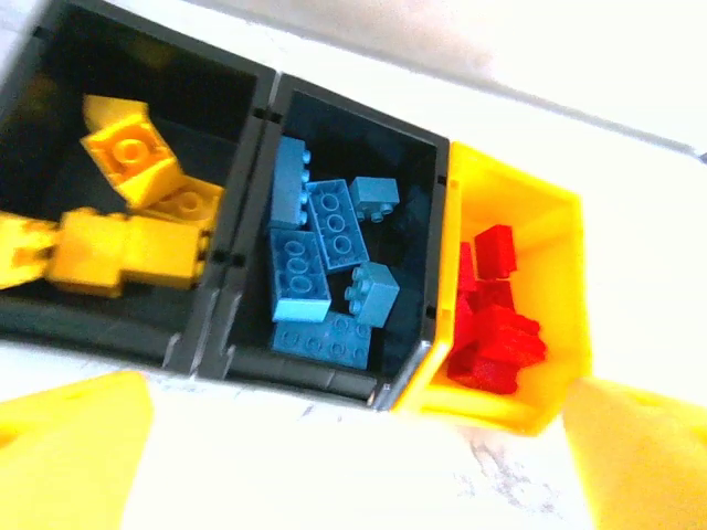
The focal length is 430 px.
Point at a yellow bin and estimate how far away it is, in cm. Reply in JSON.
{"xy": [552, 221], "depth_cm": 33.3}
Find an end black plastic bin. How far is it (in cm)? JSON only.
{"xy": [166, 50], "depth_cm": 24.1}
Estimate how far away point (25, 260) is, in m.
0.205
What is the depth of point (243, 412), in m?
0.270
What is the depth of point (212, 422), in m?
0.262
